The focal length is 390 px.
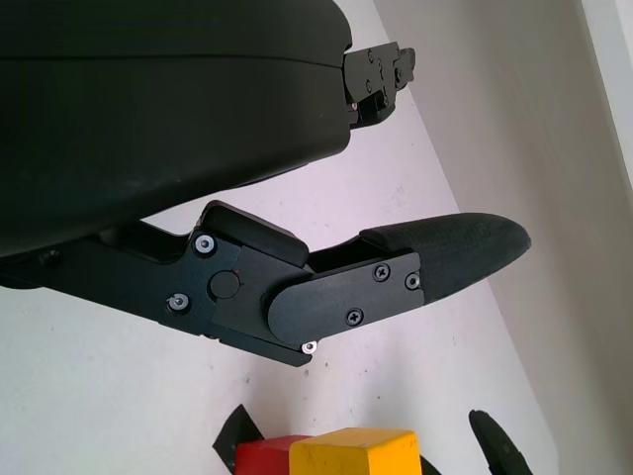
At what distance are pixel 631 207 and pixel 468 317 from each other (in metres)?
0.246

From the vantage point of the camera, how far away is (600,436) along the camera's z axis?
29.98 inches

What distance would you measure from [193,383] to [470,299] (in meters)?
0.453

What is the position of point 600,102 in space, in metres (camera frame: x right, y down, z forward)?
(0.328, -0.151, 0.442)

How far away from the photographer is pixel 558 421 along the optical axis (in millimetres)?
765

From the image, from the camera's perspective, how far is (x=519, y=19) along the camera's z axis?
43.9cm

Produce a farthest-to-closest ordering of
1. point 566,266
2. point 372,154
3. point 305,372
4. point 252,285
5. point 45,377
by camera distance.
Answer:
point 566,266 > point 372,154 > point 305,372 > point 45,377 > point 252,285

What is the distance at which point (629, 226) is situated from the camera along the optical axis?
50.5 cm

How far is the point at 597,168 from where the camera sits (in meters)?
0.486

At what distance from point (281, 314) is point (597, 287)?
664 millimetres

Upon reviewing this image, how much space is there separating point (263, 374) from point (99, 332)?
0.106 m

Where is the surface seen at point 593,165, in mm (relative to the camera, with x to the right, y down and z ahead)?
(352, -86, 486)

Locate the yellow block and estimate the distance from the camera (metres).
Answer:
[356, 452], 0.169 metres

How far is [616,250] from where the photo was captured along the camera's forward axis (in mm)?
536

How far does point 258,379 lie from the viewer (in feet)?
0.792

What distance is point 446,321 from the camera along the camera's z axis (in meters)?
0.479

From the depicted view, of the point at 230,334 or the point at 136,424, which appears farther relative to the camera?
the point at 136,424

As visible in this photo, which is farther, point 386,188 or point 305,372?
point 386,188
